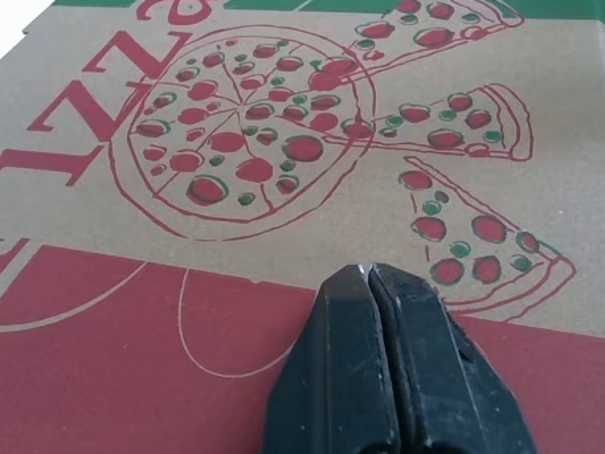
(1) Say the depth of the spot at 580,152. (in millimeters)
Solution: 125mm
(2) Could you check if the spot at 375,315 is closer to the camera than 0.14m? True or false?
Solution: True
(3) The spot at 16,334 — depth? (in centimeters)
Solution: 10.7cm
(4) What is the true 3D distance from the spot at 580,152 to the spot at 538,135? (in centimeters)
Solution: 1.1cm
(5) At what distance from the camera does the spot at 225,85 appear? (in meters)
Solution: 0.161m
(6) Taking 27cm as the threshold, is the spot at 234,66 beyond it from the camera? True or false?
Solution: False
